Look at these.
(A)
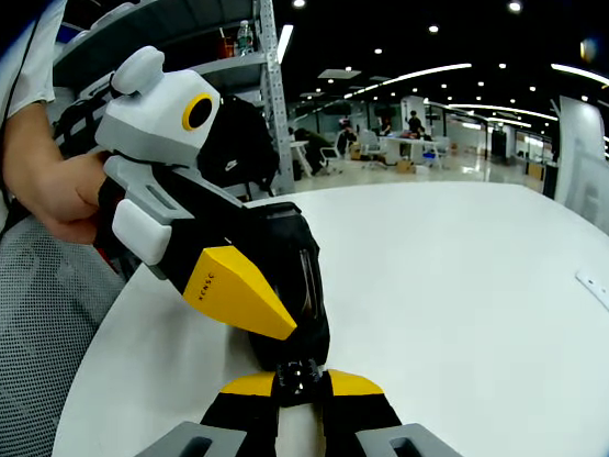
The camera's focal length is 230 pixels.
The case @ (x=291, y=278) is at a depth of 124 mm.
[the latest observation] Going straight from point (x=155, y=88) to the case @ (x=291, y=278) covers 136 mm.
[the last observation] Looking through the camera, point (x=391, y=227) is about 317 mm away.
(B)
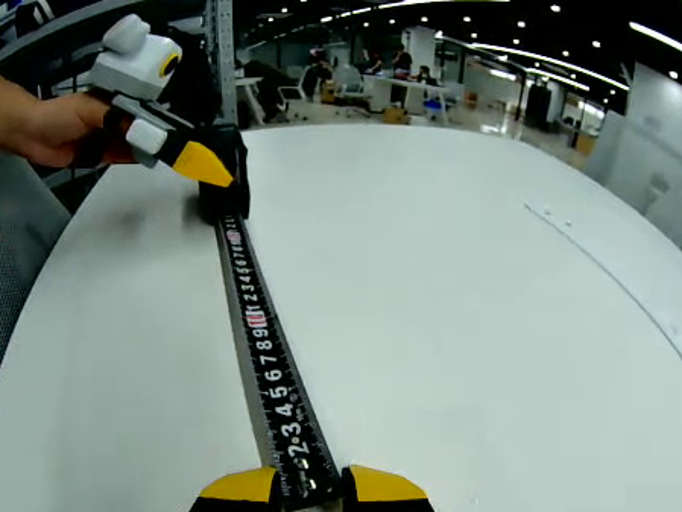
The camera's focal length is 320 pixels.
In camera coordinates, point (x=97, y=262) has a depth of 233 mm.
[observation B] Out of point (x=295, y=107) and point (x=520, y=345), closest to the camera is point (x=520, y=345).
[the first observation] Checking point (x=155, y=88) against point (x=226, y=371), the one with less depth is point (x=155, y=88).
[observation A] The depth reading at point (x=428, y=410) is 86 mm.
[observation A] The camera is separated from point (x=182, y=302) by 205 mm.
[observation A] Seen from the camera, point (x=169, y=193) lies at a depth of 129 mm.
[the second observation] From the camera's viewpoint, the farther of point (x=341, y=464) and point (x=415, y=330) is point (x=415, y=330).
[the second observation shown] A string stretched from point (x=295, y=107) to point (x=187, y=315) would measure 5007 mm.
